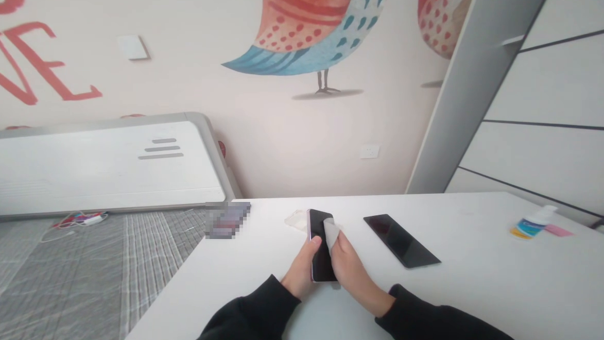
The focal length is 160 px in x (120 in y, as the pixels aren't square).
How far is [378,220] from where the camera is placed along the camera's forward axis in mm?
444

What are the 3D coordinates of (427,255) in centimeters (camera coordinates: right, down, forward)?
(25.0, 22.9, 34.2)

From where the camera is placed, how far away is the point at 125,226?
28.58 inches

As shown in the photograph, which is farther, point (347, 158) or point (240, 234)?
point (347, 158)

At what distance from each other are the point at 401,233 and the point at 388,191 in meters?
0.723

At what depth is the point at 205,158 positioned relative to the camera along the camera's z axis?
2.298 ft

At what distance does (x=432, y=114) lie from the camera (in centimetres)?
79.0

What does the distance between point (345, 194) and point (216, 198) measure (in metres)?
0.760

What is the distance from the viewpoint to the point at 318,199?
573 millimetres

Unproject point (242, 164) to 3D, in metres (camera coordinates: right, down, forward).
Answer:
(-0.343, -0.043, 0.918)

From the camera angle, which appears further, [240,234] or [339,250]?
[240,234]

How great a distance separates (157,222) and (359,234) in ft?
2.983

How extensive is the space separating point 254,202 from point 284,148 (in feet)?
1.457

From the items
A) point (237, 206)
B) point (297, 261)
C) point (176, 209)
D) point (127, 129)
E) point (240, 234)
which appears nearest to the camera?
point (297, 261)

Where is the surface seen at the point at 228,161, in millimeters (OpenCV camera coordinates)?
(-413, -64, 890)

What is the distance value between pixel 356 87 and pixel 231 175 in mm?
798

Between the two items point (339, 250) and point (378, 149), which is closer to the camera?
point (339, 250)

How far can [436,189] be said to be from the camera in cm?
85.9

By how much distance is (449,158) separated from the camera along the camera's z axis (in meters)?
0.768

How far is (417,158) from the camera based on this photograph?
913mm

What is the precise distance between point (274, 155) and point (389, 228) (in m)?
0.686

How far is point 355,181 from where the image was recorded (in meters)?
1.036

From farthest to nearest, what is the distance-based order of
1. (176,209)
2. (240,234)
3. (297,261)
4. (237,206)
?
(176,209), (237,206), (240,234), (297,261)
